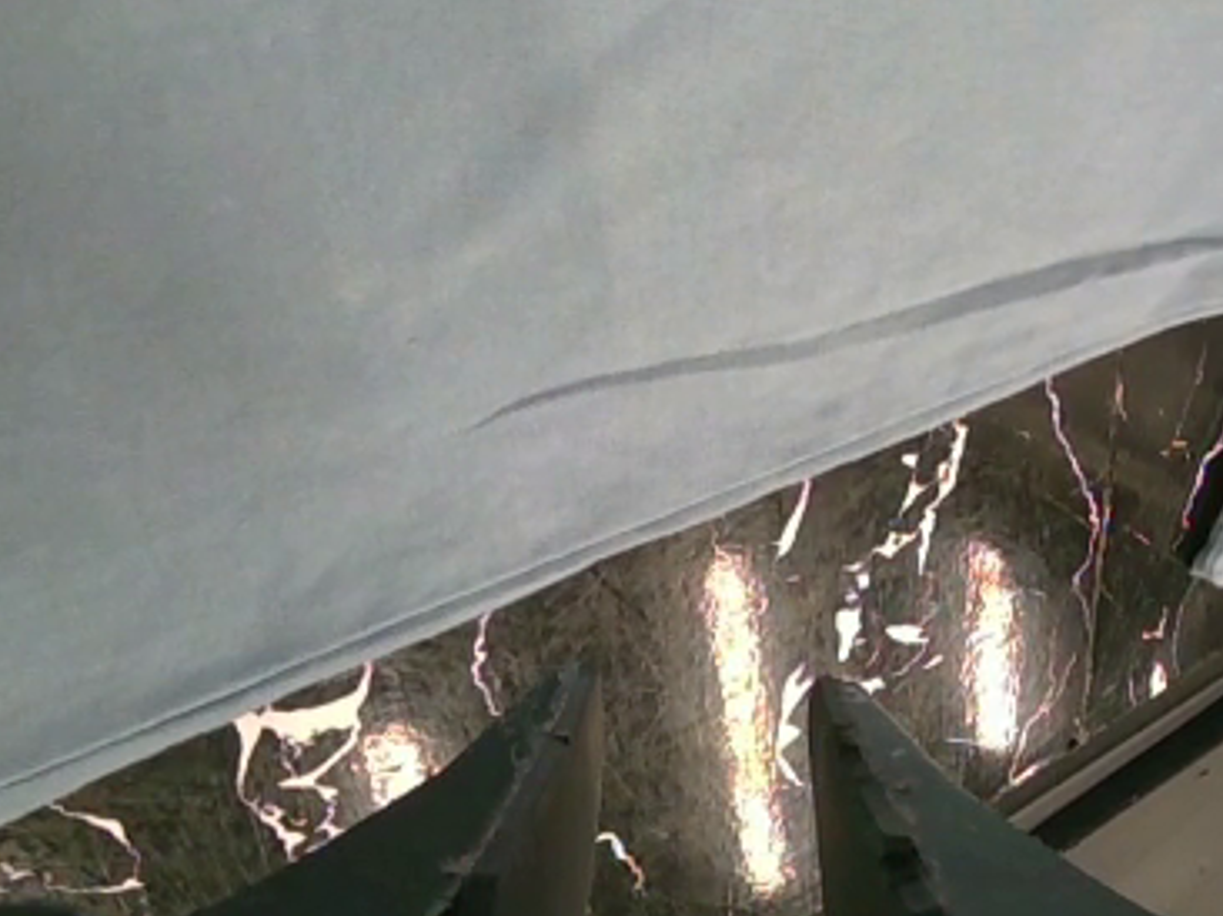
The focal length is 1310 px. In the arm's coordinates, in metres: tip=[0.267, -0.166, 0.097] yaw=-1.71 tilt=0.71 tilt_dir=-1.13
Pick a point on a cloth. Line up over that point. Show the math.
Cloth: pixel (272, 185)
Where the gripper would land: (398, 439)
Gap right in the image ≈ -0.014 m
Gap up in the image ≈ 0.043 m
Image right, in the arm's axes = (cos(yaw), sin(yaw)) = (cos(-1.71), sin(-1.71)) = (-0.139, -0.990)
Image up, in the arm's axes = (-sin(yaw), cos(yaw)) = (0.990, -0.139)
Move = gap right × image right + gap up × image up = -0.014 × (-0.139, -0.990) + 0.043 × (0.990, -0.139) = (0.045, 0.008) m
Target = tip + move = (0.267, -0.166) + (0.045, 0.008) = (0.312, -0.158) m
Distance to move = √(0.045² + 0.008²) = 0.046 m
Lined up already (within 0.02 m)? 0.046 ≥ 0.02, so no
